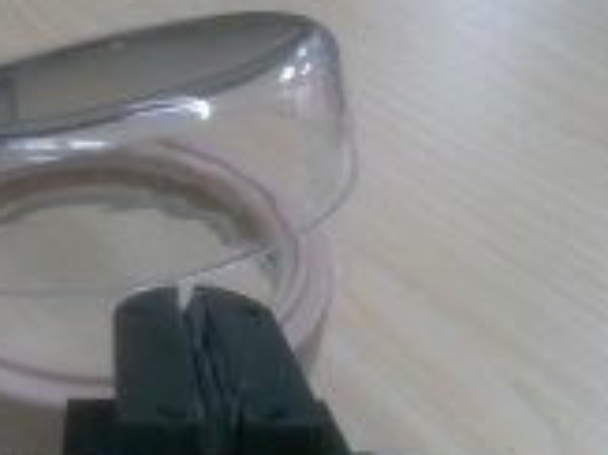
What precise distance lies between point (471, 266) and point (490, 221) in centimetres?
3.3

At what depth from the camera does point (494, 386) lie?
0.860ft

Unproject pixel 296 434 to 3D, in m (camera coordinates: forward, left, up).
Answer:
(0.076, 0.001, -0.019)

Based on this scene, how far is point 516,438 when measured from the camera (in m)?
0.247

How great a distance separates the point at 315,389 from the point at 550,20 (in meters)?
0.344

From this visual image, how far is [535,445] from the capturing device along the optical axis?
0.246m

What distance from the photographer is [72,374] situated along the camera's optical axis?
0.093 meters

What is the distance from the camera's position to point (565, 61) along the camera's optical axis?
47.4cm

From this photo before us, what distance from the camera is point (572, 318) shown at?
296mm

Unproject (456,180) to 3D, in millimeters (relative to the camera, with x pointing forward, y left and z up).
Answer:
(358, -59, 18)

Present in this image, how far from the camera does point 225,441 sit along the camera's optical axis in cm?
7.9

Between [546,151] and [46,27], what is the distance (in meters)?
0.251

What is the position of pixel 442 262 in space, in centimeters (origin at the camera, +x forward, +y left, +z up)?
(31.0, -4.7, -1.3)

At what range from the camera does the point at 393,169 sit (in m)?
0.358

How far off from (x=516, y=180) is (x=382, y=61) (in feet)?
0.366

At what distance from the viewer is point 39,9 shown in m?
0.440

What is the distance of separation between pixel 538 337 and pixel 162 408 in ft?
0.746

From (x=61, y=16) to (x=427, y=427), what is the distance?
0.307 m
